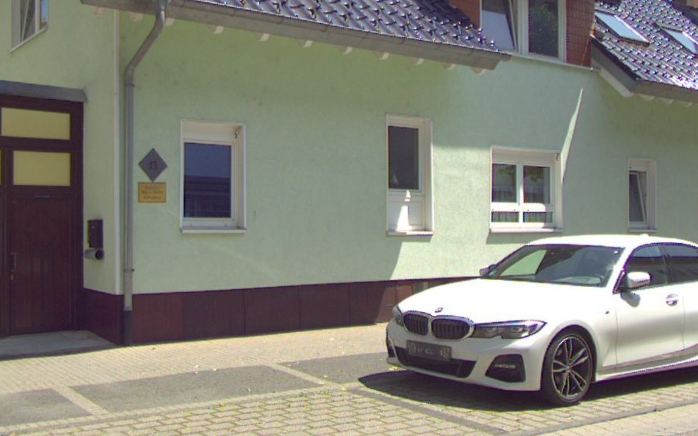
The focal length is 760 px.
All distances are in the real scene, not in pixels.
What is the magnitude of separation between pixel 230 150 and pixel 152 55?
170 cm

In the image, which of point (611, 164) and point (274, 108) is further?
point (611, 164)

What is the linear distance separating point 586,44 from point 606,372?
923 centimetres

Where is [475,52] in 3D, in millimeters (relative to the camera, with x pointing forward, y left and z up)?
(12322, -1907, 2478)

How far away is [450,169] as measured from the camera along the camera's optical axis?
13092 millimetres

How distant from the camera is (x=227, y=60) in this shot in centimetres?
1021

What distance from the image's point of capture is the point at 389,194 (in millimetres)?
12417

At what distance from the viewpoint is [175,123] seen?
9.65 meters

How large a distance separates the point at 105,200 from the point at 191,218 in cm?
124

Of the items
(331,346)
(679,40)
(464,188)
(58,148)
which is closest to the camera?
(331,346)

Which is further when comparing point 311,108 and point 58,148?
point 311,108

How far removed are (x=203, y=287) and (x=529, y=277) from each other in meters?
4.28

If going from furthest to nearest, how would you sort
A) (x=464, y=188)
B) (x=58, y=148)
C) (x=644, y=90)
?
1. (x=644, y=90)
2. (x=464, y=188)
3. (x=58, y=148)

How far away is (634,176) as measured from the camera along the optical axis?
679 inches

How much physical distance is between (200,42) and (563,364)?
5926 millimetres

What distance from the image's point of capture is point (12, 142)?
9200 millimetres

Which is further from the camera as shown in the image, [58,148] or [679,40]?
[679,40]

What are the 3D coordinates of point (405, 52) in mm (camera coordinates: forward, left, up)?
(11650, -795, 2375)

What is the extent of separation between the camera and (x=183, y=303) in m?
9.74

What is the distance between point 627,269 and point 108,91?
599cm

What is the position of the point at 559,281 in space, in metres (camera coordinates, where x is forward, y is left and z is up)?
(7.51, -1.91, -0.56)

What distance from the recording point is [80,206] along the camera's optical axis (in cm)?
973

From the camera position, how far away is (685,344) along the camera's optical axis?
8.36 m
